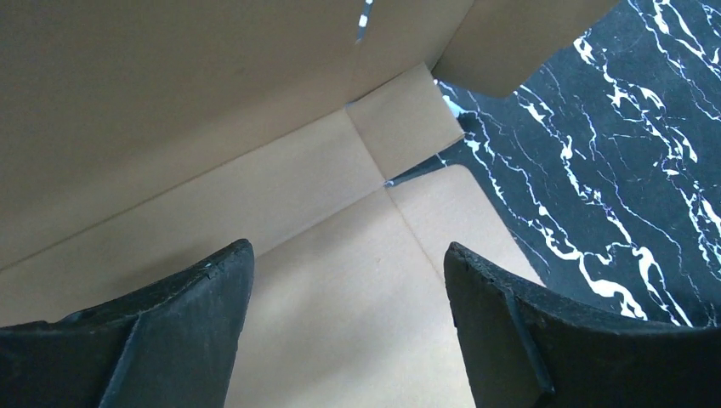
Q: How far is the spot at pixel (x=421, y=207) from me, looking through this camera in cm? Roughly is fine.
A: approx. 24 centimeters
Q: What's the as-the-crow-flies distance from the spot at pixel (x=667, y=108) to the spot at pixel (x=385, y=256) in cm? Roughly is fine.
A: approx. 30 centimeters
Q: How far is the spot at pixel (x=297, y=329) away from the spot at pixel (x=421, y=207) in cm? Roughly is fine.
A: approx. 11 centimeters
